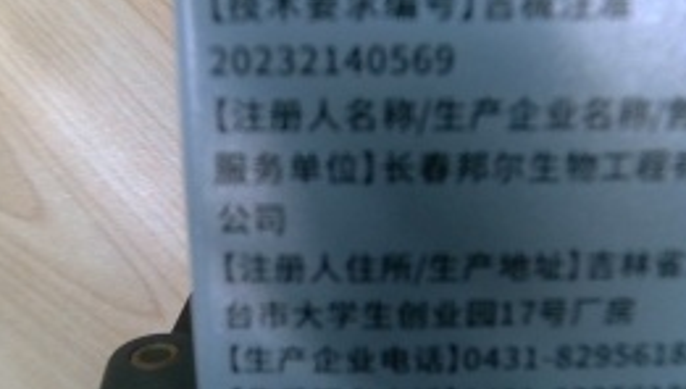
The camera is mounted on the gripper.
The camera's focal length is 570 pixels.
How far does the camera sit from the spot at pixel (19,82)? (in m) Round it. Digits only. 0.14
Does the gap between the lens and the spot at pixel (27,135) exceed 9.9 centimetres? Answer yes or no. yes
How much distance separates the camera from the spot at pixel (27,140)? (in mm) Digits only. 141
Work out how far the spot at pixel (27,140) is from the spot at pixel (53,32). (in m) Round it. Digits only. 0.03
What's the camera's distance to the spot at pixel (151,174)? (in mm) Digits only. 143
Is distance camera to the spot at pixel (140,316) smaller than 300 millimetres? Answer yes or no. yes
